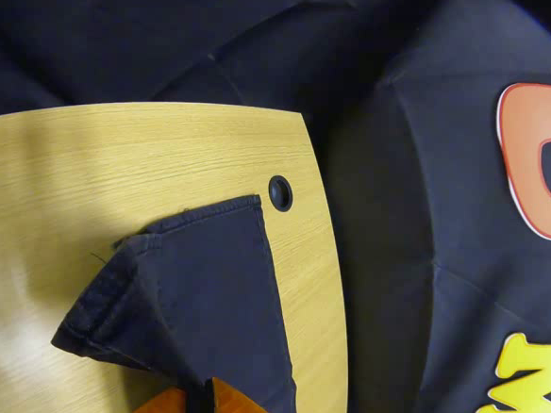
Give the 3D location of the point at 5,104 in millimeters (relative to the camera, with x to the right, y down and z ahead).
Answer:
(-655, -362, 513)

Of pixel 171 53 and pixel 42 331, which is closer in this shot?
pixel 42 331

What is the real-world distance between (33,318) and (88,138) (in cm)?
16.9

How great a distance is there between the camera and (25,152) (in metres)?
0.17

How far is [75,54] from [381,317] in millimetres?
889

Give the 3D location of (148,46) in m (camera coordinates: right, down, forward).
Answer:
(-0.224, -0.388, 0.502)

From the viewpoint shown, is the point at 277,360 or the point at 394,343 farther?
the point at 394,343

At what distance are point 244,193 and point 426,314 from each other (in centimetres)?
41.4

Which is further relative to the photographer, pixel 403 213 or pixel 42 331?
pixel 403 213

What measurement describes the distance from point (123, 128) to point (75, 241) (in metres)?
0.12

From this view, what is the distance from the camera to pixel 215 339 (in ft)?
0.88

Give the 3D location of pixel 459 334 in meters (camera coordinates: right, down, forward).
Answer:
(0.360, 0.235, 0.442)

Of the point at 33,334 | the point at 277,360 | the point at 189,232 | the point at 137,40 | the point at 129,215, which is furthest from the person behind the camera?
the point at 137,40

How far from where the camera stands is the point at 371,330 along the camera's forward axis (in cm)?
55.7

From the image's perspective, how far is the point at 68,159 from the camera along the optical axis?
19.5 centimetres

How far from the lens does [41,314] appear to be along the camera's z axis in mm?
151

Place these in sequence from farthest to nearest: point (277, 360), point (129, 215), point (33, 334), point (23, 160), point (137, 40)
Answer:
point (137, 40), point (277, 360), point (129, 215), point (23, 160), point (33, 334)

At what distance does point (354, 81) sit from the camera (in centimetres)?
48.7

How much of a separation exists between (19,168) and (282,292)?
336 millimetres

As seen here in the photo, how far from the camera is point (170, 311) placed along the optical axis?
235mm

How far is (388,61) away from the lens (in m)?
0.44

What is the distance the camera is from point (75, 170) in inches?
7.80

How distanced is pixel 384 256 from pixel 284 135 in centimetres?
28.9
